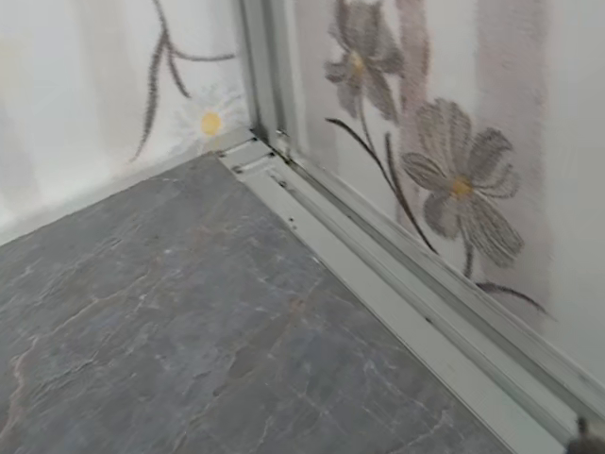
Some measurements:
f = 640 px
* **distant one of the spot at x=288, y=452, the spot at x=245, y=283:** spot at x=245, y=283
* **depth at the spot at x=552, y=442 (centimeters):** 32.6
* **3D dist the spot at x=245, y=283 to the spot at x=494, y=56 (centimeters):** 19.3
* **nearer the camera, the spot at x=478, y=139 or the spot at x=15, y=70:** spot at x=478, y=139
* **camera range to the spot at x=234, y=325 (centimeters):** 38.6
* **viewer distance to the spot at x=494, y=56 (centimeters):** 34.5
